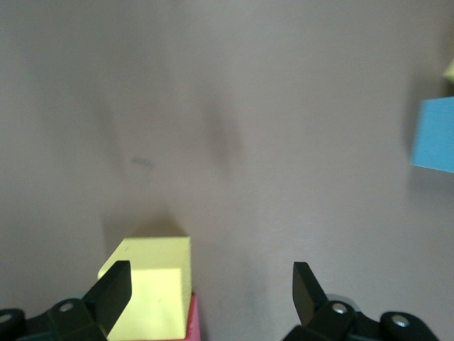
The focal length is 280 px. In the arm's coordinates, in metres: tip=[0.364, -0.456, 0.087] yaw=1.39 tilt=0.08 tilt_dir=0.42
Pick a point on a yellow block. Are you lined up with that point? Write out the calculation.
Yellow block: at (154, 314)
Going straight down, the gripper lands at: (213, 223)
Gap right in the picture: about -0.047 m
Gap up in the picture: about -0.053 m
Picture right, in the arm's axes = (cos(yaw), sin(yaw)) = (cos(1.39), sin(1.39)) = (0.180, 0.984)
Picture up, in the arm's axes = (-sin(yaw), cos(yaw)) = (-0.984, 0.180)
Move = gap right * picture right + gap up * picture up = -0.047 * (0.180, 0.984) + (-0.053) * (-0.984, 0.180) = (0.044, -0.056) m
New position = tip + move = (0.364, -0.456) + (0.044, -0.056) = (0.408, -0.512) m
Length of the move = sqrt(0.044^2 + (-0.056)^2) = 0.071 m
Lined up (within 0.02 m)? 0.071 >= 0.02, so no
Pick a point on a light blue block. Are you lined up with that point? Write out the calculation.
Light blue block: at (434, 138)
Going straight down, the gripper lands at: (213, 223)
Gap right in the picture: about 0.193 m
Gap up in the picture: about 0.077 m
Picture right, in the arm's axes = (cos(yaw), sin(yaw)) = (cos(1.39), sin(1.39)) = (0.180, 0.984)
Picture up, in the arm's axes = (-sin(yaw), cos(yaw)) = (-0.984, 0.180)
Move = gap right * picture right + gap up * picture up = 0.193 * (0.180, 0.984) + 0.077 * (-0.984, 0.180) = (-0.041, 0.204) m
New position = tip + move = (0.364, -0.456) + (-0.041, 0.204) = (0.323, -0.252) m
Length of the move = sqrt((-0.041)^2 + 0.204^2) = 0.208 m
Lined up (within 0.02 m)? 0.208 >= 0.02, so no
